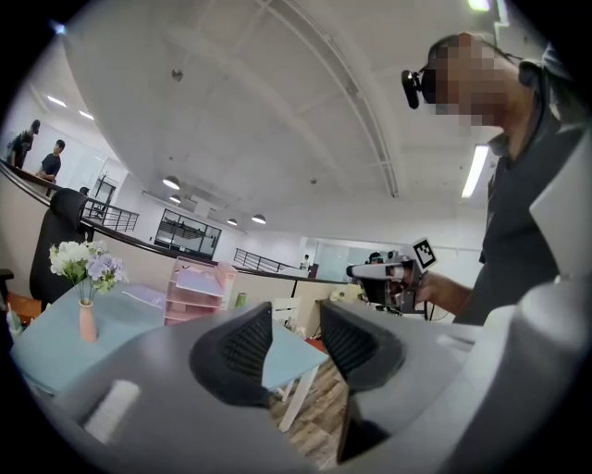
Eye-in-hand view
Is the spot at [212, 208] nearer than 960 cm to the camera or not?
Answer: Yes
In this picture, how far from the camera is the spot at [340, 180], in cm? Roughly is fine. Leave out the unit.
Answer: 364
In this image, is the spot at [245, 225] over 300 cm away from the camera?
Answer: Yes
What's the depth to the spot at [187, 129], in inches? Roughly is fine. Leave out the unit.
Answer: 97
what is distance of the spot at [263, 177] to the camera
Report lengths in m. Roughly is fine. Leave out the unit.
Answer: 4.33
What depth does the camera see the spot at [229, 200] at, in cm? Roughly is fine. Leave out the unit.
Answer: 611
